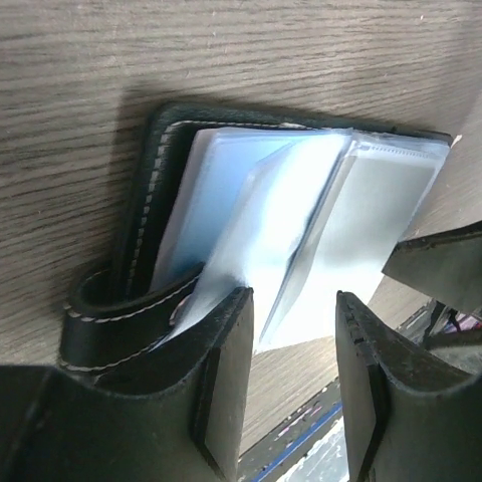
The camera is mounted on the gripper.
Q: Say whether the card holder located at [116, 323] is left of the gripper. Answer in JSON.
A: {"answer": true}
